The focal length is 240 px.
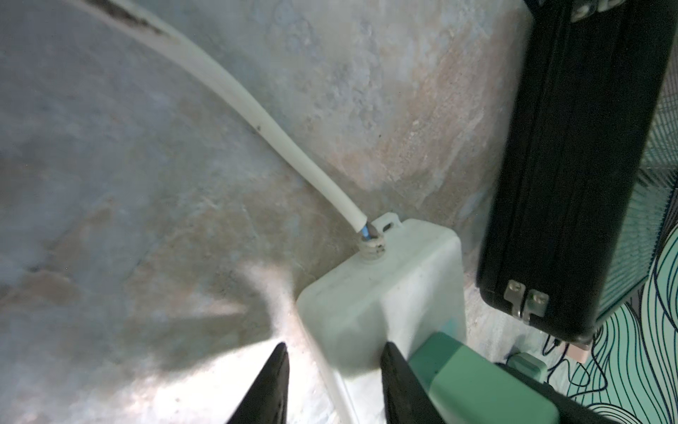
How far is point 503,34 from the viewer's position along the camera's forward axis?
14.8cm

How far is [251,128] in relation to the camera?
83 millimetres

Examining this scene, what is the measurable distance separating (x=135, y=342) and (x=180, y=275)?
2.3 centimetres

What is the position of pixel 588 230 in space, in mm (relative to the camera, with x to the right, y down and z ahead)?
(152, 8, 141)

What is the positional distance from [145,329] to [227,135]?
0.065 metres

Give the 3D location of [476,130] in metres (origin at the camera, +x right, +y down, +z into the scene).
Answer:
(0.091, -0.051, 0.151)

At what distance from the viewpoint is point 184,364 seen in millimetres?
85

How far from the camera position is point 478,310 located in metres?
0.200

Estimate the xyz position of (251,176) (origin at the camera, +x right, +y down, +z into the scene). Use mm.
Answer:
(-30, -13, 86)

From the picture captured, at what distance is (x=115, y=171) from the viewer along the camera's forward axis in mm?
67

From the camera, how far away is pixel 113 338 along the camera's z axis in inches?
2.88

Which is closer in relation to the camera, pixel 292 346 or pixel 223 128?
pixel 223 128

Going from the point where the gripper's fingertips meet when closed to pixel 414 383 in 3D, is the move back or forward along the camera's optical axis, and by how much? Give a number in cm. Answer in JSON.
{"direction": "back", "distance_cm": 2.6}

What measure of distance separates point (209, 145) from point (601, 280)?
214 millimetres

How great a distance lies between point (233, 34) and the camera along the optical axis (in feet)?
0.249

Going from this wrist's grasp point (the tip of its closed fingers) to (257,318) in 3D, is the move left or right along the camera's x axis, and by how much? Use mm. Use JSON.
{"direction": "left", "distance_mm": 31}

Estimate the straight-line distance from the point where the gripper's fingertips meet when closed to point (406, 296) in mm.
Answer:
36

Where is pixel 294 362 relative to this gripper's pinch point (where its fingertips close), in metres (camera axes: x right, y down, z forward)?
(-0.019, 0.014, 0.016)

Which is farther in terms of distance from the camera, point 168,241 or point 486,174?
point 486,174

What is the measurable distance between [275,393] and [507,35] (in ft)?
0.713

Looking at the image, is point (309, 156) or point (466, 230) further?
point (466, 230)

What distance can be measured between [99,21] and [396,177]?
0.114 metres

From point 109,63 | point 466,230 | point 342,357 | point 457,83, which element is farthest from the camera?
point 466,230

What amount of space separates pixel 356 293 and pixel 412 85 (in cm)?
9.7

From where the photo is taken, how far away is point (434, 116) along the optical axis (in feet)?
0.427

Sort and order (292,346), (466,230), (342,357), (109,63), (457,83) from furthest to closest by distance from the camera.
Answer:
(466,230)
(457,83)
(292,346)
(342,357)
(109,63)

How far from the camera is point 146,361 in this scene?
0.079m
